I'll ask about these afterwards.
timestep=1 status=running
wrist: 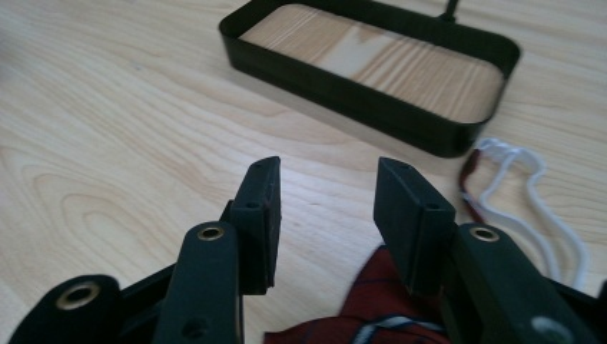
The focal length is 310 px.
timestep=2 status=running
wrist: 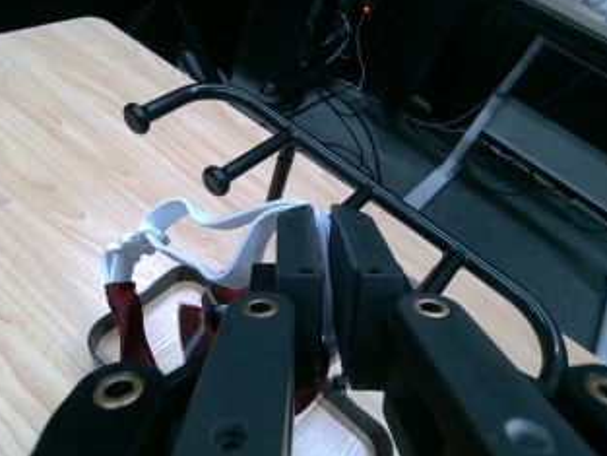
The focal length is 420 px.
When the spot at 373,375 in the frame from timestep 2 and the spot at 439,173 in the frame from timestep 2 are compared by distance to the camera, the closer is the spot at 373,375 in the frame from timestep 2.
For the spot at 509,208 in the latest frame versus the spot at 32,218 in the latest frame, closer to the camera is the spot at 32,218 in the latest frame.
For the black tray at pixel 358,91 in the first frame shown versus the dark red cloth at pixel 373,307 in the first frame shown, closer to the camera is the dark red cloth.
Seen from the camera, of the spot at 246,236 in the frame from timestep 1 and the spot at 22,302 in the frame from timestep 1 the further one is the spot at 22,302 in the frame from timestep 1.
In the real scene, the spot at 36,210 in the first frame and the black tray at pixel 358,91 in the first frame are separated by 20.3 centimetres, point to point.
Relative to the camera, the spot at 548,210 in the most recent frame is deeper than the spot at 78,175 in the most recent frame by 138.8 centimetres.
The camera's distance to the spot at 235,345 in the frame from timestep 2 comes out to 6.2 centimetres.
